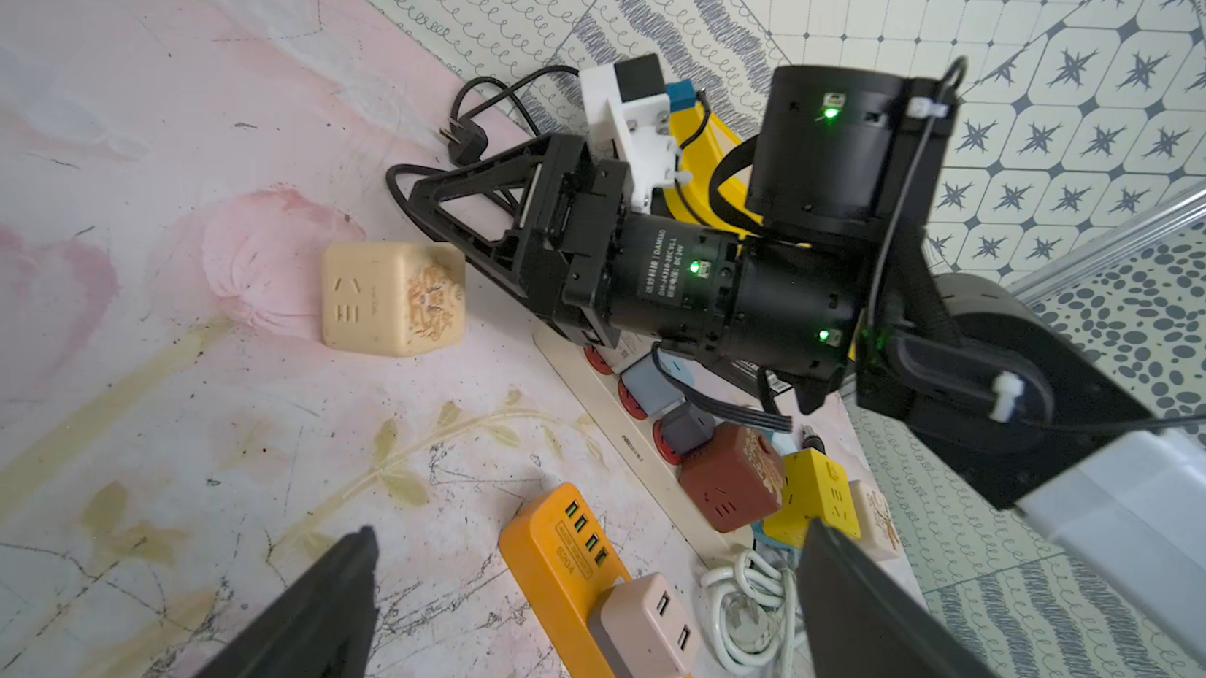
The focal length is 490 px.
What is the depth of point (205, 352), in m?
0.240
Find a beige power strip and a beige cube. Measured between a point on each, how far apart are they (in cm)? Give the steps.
Beige power strip: pixel (632, 434), depth: about 39.9 cm
Beige cube: pixel (393, 285), depth: about 25.3 cm
Difference in the image plane: about 17.7 cm
Depth difference = 39.9 - 25.3 = 14.6 cm
Total distance = sqrt(difference in the image plane^2 + depth difference^2) = sqrt(17.7^2 + 14.6^2) = 22.9 cm
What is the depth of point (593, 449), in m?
0.391
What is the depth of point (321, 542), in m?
0.231
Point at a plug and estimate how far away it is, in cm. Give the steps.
Location: (642, 626)
Edges: (605, 655), (686, 609)
Span in pixels = sqrt((686 - 605)^2 + (655 - 609)^2) = 93 px
True span: about 4.9 cm
Distance from the camera = focal length * true span / span in pixels = 490 * 4.9 / 93 = 25.8 cm
